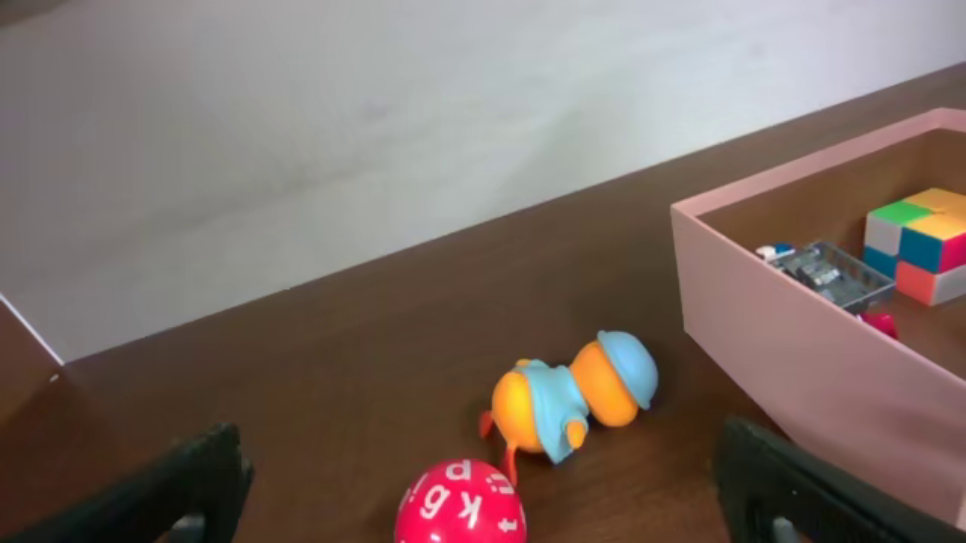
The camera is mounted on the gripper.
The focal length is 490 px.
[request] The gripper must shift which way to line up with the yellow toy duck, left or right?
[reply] Right, that's it.
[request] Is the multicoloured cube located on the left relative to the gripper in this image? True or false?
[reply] false
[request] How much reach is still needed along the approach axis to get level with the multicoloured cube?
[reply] 21.0 cm or so.
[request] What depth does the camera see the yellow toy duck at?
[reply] Somewhere near 28.7 cm.
